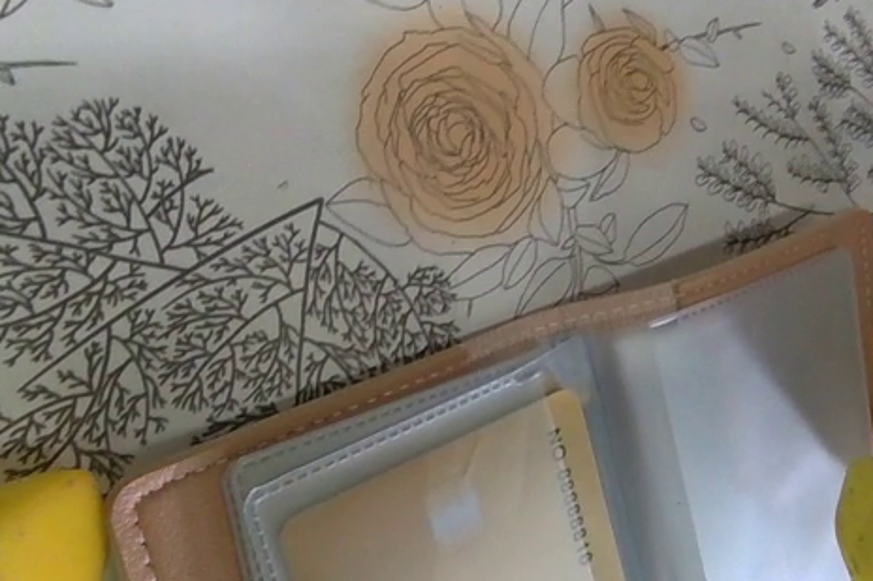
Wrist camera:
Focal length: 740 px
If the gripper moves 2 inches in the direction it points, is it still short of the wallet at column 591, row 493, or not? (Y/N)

N

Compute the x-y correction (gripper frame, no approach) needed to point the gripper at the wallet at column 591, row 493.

0.9 inches right; 1.4 inches down

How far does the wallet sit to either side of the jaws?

0.9 inches right

